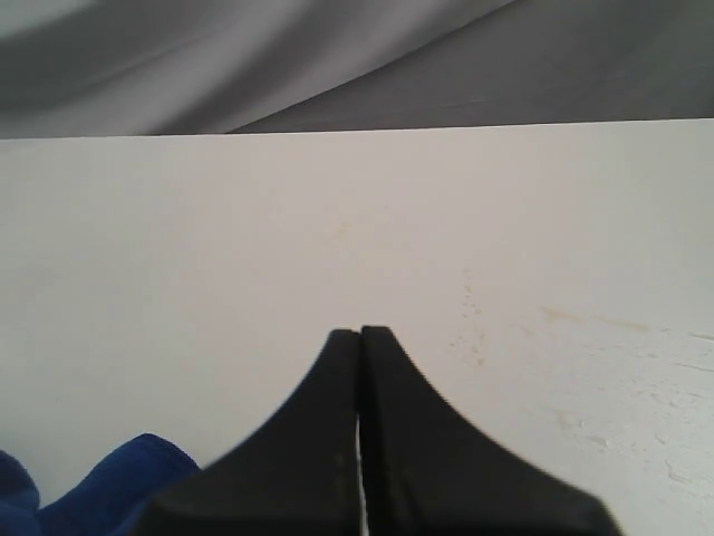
**Question:** what is distance between the surface at x=517, y=355 and the blue cloth @ x=84, y=491
(in centimeters)
**Answer:** ~25.3 centimetres

**Question:** Can you tell if the blue cloth @ x=84, y=491 is more than 60 centimetres away from the camera? True or false?
**Answer:** False.

**Question:** Would you say the surface at x=117, y=80 or the surface at x=446, y=360 is farther from the camera?
**Answer:** The surface at x=117, y=80 is farther.

**Question:** closer to camera: the surface at x=573, y=247 or the surface at x=396, y=83?
**Answer:** The surface at x=573, y=247 is nearer the lens.

**Question:** Judging from the image, how far is the surface at x=573, y=247 from the surface at x=446, y=360? (in centimeters)
**Answer:** 16.9 centimetres or so.

